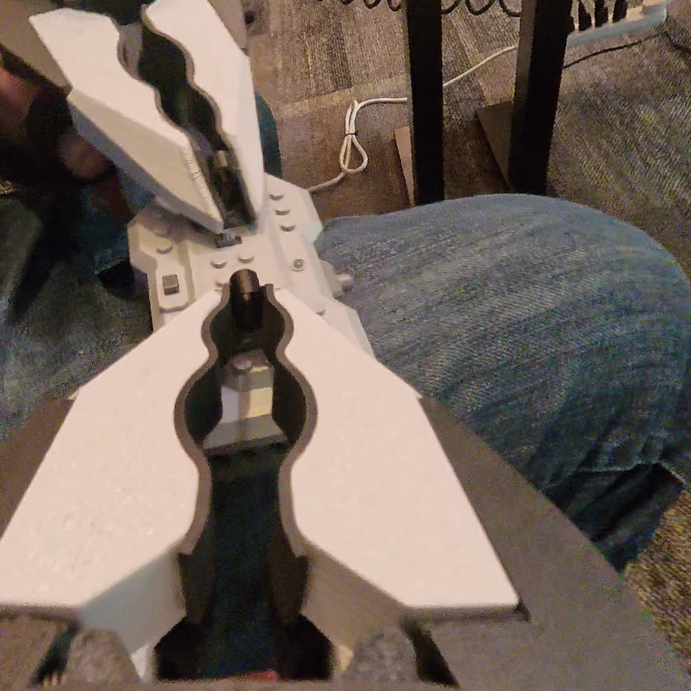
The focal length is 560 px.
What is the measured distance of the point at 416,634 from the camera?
6.5 centimetres

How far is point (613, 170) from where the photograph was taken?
3.966 ft

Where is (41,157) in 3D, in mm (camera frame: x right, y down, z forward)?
(-119, -73, 198)

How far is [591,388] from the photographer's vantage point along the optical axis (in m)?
0.208

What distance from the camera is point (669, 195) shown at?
1142mm

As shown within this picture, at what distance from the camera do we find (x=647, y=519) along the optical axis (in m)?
0.233

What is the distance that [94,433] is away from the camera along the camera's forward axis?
0.081 meters

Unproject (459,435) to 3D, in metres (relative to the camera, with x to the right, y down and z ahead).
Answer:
(0.016, 0.014, 0.092)

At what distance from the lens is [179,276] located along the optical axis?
0.511 ft

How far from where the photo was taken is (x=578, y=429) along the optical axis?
0.676 ft

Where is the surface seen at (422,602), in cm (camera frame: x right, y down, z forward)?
(0.8, 3.0, 6.7)

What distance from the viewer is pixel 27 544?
63 mm
